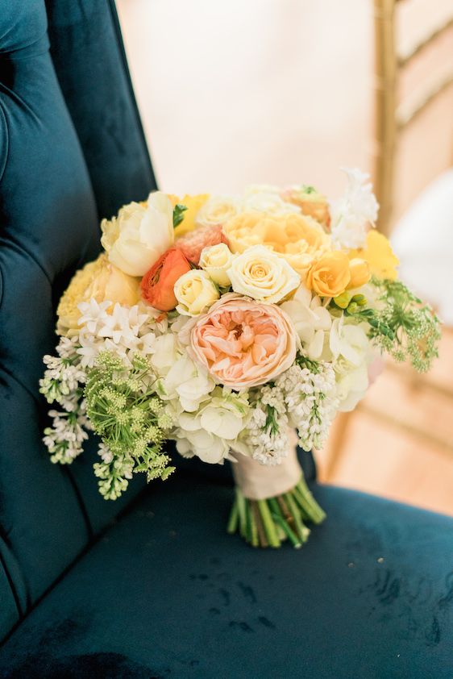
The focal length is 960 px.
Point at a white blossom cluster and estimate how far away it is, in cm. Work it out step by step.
Position in the image: (68, 400)
Edge pixels: (64, 337), (65, 463)
Size in pixels = √((65 − 64)² + (463 − 337)²) = 126 px
Real size ≈ 10.8 cm
Distance from the camera = focal length × real size / size in pixels = 960 × 10.8 / 126 = 82.3 cm
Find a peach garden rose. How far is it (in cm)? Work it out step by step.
Position in the image: (243, 342)
Edge pixels: (190, 337), (297, 346)
Size in pixels = √((297 − 190)² + (346 − 337)²) = 107 px
Real size ≈ 8.3 cm
Distance from the camera = focal length × real size / size in pixels = 960 × 8.3 / 107 = 74.5 cm
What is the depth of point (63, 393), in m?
0.82
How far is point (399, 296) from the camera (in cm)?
83.6
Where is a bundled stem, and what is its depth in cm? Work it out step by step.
Position in the image: (276, 517)
Edge pixels: (227, 525), (322, 510)
Size in pixels = √((322 − 227)² + (525 − 510)²) = 96 px
Real size ≈ 9.5 cm
Distance from the camera = focal length × real size / size in pixels = 960 × 9.5 / 96 = 95.0 cm
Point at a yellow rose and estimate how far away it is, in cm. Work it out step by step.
Position in the image: (279, 236)
Edge pixels: (224, 226), (329, 246)
Size in pixels = √((329 − 224)² + (246 − 226)²) = 107 px
Real size ≈ 9.0 cm
Distance from the camera = focal length × real size / size in pixels = 960 × 9.0 / 107 = 80.7 cm
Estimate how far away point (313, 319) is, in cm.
77.4
